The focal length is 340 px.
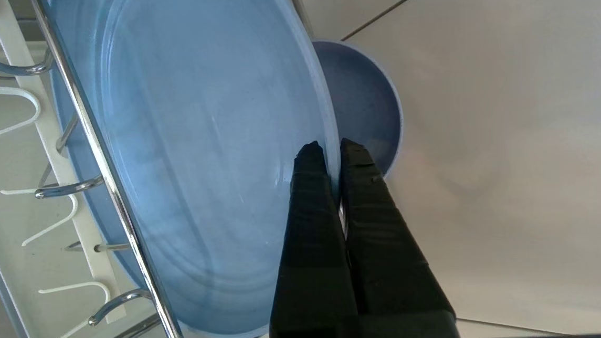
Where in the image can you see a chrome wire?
(103, 149)

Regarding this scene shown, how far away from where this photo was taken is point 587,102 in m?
0.228

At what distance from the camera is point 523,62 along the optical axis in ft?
0.816

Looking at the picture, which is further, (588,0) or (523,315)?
(523,315)

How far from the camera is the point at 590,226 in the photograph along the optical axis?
246 millimetres

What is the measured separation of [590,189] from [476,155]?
3.21 inches

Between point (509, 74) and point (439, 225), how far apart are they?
0.155m

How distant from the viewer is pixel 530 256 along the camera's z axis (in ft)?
0.928

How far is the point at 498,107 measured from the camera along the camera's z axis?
0.270 metres

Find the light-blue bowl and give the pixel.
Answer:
[365, 102]

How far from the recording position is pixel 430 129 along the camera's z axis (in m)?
0.320

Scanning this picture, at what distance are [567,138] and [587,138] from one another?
0.037 feet

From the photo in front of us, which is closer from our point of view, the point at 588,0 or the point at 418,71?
the point at 588,0

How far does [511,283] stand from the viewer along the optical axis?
301 mm

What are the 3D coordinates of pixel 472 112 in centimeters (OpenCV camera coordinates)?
(14.6, -4.8, 28.7)

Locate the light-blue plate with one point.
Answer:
[193, 134]

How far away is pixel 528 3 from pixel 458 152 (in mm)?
124

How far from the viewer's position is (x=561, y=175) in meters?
0.251

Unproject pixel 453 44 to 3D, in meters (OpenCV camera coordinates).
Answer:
(0.127, -0.104, 0.281)
